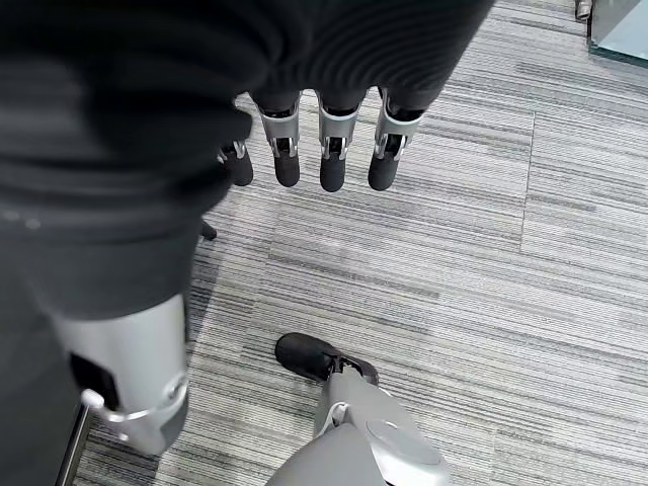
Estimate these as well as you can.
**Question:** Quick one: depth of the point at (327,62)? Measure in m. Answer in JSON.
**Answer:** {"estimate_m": 0.071}

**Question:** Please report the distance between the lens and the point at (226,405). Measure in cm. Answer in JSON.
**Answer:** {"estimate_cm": 57.7}

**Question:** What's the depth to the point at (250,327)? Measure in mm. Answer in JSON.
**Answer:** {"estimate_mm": 604}

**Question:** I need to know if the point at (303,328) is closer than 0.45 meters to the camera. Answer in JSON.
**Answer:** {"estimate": false}

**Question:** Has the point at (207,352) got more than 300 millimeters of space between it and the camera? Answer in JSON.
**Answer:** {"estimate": true}

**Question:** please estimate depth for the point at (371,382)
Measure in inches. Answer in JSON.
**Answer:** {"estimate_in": 21.1}

